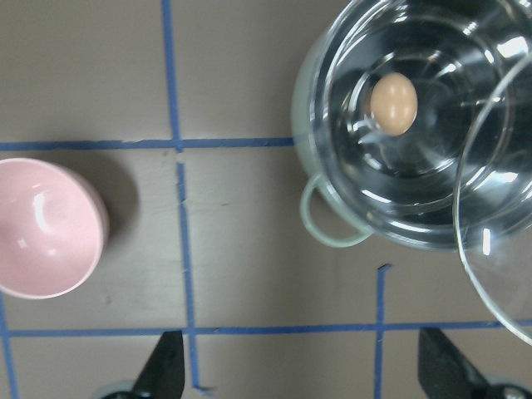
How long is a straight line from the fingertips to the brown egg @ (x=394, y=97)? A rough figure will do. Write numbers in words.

twenty-seven centimetres

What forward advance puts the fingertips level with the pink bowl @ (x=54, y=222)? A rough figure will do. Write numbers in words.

twenty-nine centimetres

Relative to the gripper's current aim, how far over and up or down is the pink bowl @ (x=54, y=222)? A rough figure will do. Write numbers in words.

left: twenty-six centimetres / up: zero centimetres

